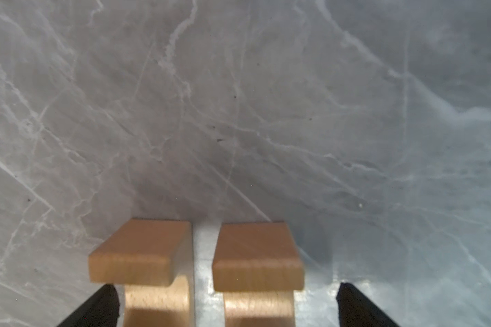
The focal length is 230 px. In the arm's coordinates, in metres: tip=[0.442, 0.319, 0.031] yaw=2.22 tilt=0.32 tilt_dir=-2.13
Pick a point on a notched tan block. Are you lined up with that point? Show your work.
Notched tan block: at (256, 263)
Spot straight below the gripper: (225, 291)
Offset right in the picture ≈ 0.012 m
Offset up in the picture ≈ 0.024 m
Picture right, in the arm's axes = (cos(yaw), sin(yaw)) = (cos(2.22), sin(2.22)) = (-0.605, 0.797)
Picture up, in the arm's axes = (-sin(yaw), cos(yaw)) = (-0.797, -0.605)
Move = offset right × picture right + offset up × picture up = 0.012 × (-0.605, 0.797) + 0.024 × (-0.797, -0.605) = (-0.026, -0.005) m
New position = tip + move = (0.442, 0.319) + (-0.026, -0.005) = (0.416, 0.314) m
Distance to move = √((-0.026)² + (-0.005)²) = 0.026 m
Lined up (within 0.02 m)? 0.026 ≥ 0.02, so no
